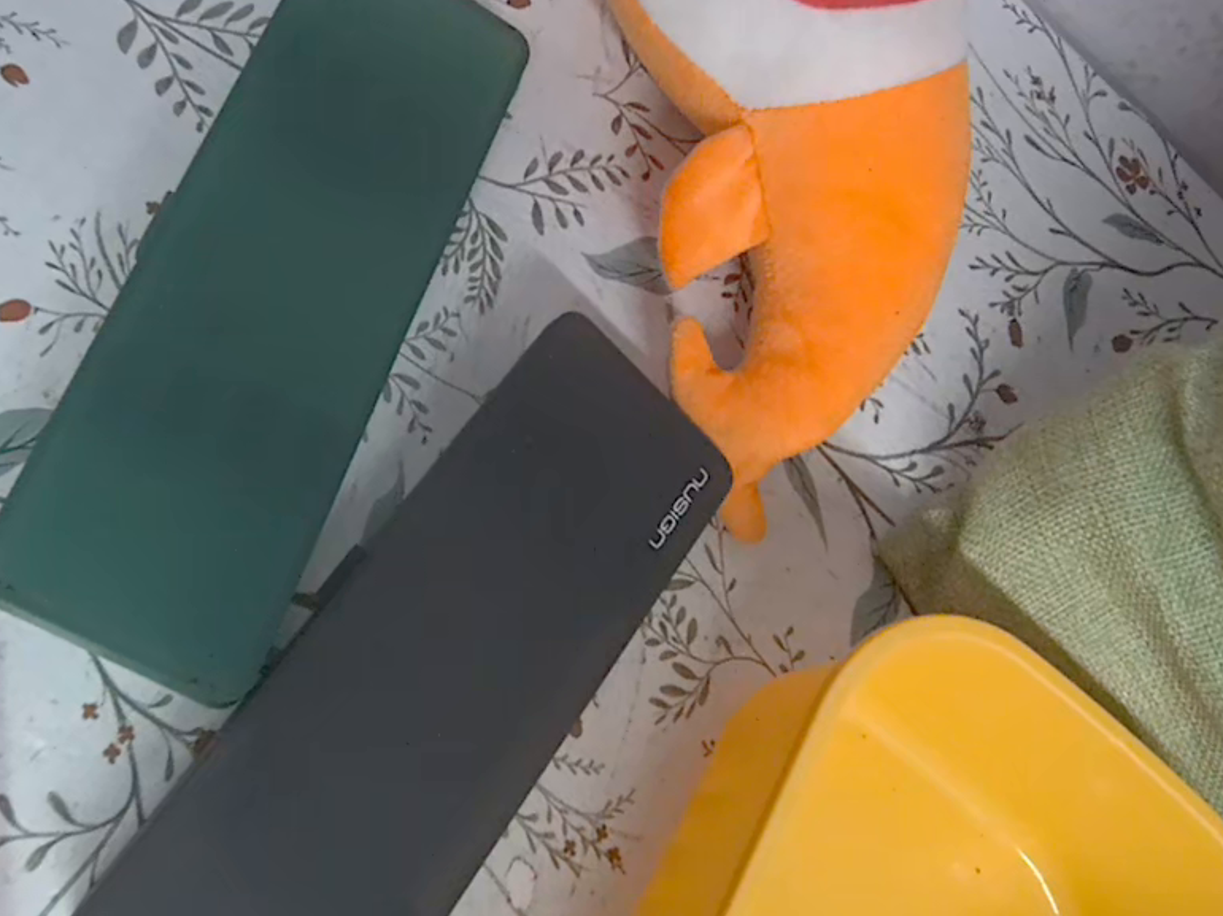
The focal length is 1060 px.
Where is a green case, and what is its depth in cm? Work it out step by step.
Location: (177, 491)
Endpoints: (139, 244), (388, 375)
Span in the image = sqrt((388 - 139)^2 + (375 - 244)^2) = 281 px
True span: about 6.7 cm
Distance from the camera = focal length * true span / span in the image = 1060 * 6.7 / 281 = 25.3 cm
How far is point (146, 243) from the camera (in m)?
0.262
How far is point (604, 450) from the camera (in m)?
0.290
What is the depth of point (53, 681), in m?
0.256
